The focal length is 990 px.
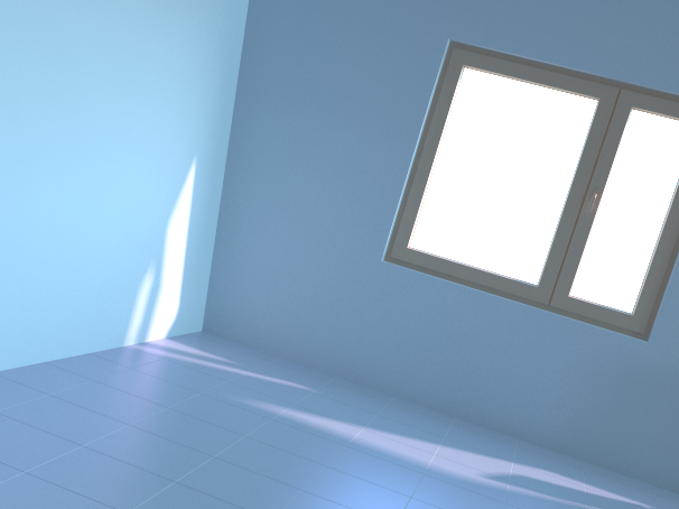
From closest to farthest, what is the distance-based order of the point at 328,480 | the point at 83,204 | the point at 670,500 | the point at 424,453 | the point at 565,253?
the point at 328,480 < the point at 83,204 < the point at 424,453 < the point at 670,500 < the point at 565,253

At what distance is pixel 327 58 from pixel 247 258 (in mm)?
1225

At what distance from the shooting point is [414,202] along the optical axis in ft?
18.5

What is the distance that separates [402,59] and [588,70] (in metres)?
0.98

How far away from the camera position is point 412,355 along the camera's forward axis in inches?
221

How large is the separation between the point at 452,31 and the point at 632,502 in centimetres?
262

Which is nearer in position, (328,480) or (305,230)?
(328,480)

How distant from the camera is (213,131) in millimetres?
5535

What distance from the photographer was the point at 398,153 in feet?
18.4

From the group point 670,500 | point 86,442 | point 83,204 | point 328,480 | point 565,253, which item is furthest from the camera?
point 565,253

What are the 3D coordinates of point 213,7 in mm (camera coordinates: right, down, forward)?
(-663, -1293, 5240)

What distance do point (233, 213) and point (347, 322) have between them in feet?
3.04

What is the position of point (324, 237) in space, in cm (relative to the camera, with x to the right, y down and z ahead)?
(-9, -10, 571)

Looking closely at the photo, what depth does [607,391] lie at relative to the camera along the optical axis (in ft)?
17.7

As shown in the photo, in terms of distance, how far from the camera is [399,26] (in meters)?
5.59

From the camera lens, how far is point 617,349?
17.7ft

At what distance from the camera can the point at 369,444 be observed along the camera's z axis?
446cm

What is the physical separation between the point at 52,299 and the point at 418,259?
2.27 meters

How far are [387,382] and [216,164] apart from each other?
1577 mm

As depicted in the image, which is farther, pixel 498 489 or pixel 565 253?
pixel 565 253

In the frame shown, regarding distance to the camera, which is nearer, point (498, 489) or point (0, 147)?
point (0, 147)

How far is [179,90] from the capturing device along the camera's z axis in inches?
196

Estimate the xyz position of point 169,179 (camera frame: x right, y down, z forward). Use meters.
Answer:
(-0.86, -0.38, 5.02)
